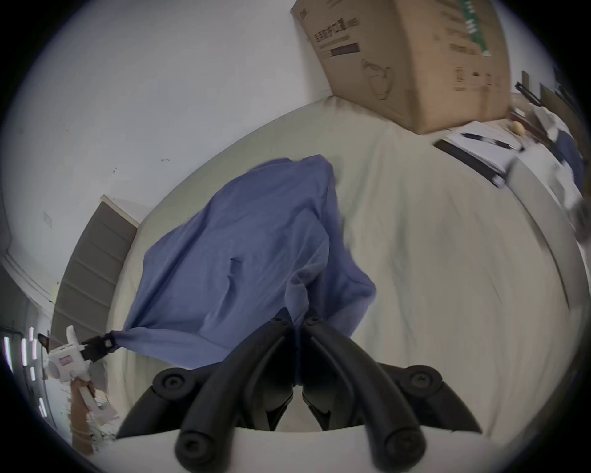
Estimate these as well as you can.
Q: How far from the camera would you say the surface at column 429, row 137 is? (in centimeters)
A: 26.4 cm
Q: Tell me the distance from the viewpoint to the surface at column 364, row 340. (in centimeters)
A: 15.1 cm
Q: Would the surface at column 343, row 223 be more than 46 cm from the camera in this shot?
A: No
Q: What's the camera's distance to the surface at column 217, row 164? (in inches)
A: 25.7 in
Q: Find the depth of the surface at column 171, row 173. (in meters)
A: 0.800 m
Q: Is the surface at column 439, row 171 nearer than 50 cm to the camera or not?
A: Yes
